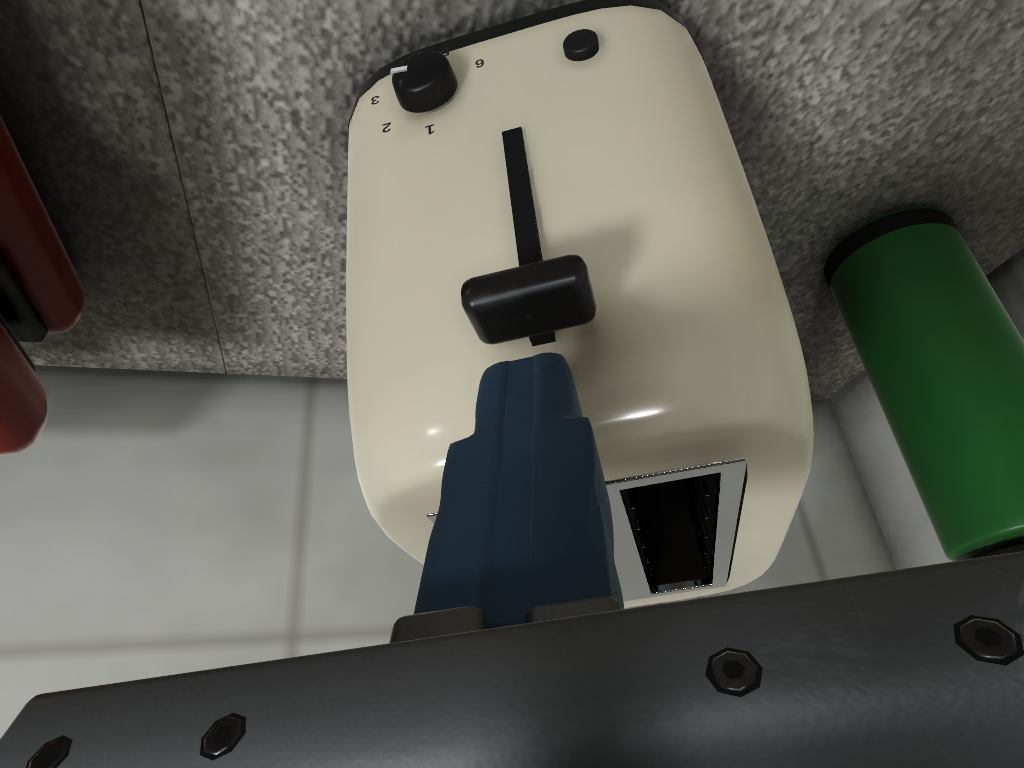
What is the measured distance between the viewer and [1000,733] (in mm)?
48

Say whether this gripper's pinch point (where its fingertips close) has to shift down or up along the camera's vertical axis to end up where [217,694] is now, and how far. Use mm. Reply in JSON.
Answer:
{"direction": "down", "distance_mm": 31}

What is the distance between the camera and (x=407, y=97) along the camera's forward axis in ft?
0.795

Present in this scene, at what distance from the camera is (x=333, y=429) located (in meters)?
0.482

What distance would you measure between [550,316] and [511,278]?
0.015 meters

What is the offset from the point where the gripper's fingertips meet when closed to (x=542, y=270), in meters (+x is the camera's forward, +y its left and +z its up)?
(0.011, -0.003, 0.031)

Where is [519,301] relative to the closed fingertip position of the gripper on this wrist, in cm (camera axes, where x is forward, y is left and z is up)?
(1.3, 0.3, 2.3)

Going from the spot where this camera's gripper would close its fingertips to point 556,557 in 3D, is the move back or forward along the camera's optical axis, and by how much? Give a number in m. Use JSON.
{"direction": "back", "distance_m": 0.062}

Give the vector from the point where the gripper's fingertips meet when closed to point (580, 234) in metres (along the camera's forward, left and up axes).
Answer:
(0.049, -0.016, 0.049)

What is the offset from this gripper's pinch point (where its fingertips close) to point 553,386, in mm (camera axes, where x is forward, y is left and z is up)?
(-21, -4, 2)

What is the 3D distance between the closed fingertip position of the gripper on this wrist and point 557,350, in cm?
3.7

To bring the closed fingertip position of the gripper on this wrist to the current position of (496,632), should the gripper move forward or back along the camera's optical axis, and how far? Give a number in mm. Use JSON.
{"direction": "back", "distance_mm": 86}

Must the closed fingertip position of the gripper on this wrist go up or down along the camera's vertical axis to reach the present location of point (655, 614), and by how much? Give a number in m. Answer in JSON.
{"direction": "down", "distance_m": 0.021}

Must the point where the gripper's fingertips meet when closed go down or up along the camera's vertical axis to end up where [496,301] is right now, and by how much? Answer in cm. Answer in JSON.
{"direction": "up", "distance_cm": 2.3}

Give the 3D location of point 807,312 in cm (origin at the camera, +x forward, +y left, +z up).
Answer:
(47.6, -21.5, 5.2)

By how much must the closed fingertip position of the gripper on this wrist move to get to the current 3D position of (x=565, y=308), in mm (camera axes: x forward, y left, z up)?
(17, -9, 22)

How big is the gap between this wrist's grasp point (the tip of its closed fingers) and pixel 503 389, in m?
0.018

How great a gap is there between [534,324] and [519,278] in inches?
0.59

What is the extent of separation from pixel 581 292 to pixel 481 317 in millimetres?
27

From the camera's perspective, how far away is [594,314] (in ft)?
0.581
